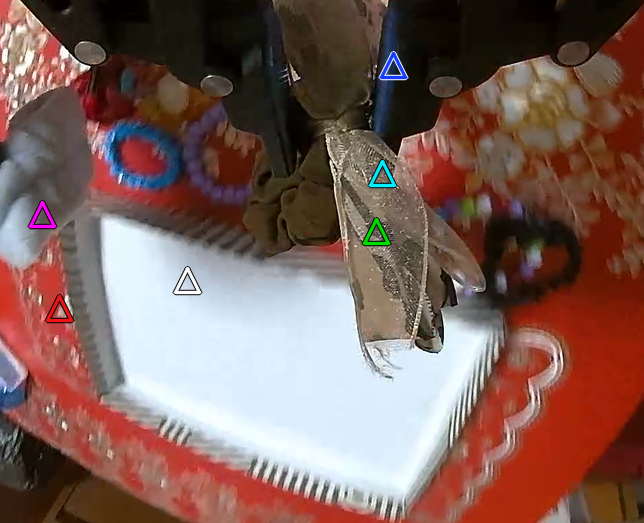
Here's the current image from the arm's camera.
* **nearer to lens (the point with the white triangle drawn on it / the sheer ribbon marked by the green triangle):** the sheer ribbon marked by the green triangle
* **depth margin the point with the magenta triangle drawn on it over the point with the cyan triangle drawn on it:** 32 mm
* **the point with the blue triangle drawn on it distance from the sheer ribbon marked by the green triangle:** 41 mm
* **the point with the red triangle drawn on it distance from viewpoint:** 407 mm
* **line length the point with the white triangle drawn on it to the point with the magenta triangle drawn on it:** 187 mm
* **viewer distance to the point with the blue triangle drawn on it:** 75 mm
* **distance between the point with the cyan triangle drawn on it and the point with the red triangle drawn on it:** 442 mm
